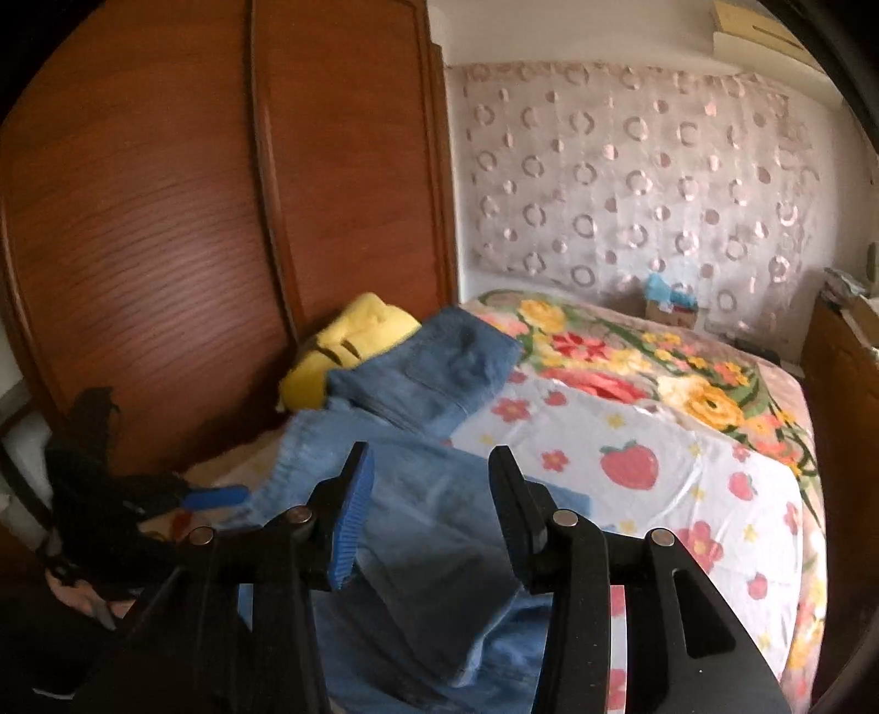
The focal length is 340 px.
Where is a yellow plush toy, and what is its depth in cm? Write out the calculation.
Position in the image: (367, 328)
Opposite edges: (281, 399), (395, 307)
Size in the image = √((395 - 281)² + (399 - 307)²) = 146 px
Physical size ≈ 35.0 cm
Distance from the camera = focal length × physical size / size in the image = 340 × 35.0 / 146 = 81.5 cm
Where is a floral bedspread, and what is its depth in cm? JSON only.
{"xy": [602, 353], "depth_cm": 105.4}
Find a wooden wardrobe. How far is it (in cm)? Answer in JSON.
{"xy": [212, 172], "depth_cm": 58.1}
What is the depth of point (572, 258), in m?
1.864
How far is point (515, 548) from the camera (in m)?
0.083
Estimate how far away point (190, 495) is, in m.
0.194
